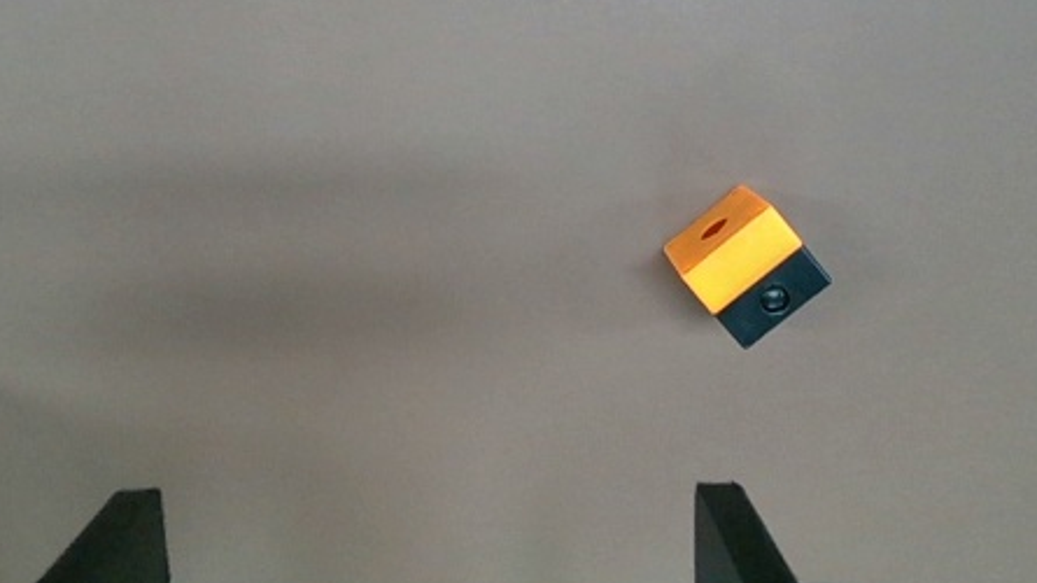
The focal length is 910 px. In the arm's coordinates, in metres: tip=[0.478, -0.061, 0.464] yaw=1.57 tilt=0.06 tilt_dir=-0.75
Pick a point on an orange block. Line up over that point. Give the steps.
Orange block: at (746, 267)
Where the gripper would land: (496, 150)
Gap right in the picture ≈ 0.157 m
Gap up in the picture ≈ -0.065 m
Picture right, in the arm's axes = (cos(yaw), sin(yaw)) = (cos(1.57), sin(1.57)) = (0.001, 1.000)
Picture up, in the arm's axes = (-sin(yaw), cos(yaw)) = (-1.000, 0.001)
Move = gap right · picture right + gap up · picture up = 0.157 · (0.001, 1.000) + (-0.065) · (-1.000, 0.001) = (0.065, 0.157) m
Goal = tip + move = (0.478, -0.061) + (0.065, 0.157) = (0.543, 0.096) m
Length of the move = √(0.065² + 0.157²) = 0.170 m
Lined up to begin with (within 0.02 m)? 0.170 ≥ 0.02, so no
